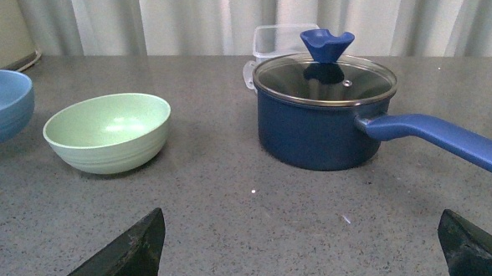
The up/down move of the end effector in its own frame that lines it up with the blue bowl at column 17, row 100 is 0.070 m down.
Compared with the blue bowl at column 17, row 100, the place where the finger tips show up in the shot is lower.
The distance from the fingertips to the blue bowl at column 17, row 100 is 0.385 m.
